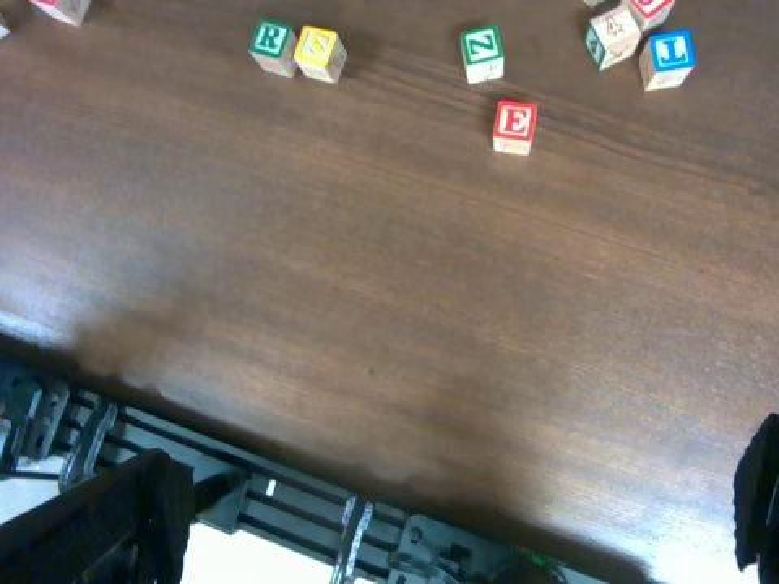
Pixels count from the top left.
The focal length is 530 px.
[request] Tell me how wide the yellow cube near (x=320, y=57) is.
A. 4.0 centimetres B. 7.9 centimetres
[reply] A
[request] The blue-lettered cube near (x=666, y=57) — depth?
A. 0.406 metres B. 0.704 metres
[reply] A
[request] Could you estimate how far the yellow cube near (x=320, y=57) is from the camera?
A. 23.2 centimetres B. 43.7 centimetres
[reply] B
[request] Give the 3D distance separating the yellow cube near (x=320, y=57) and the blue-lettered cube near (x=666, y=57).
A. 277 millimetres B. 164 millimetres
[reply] A
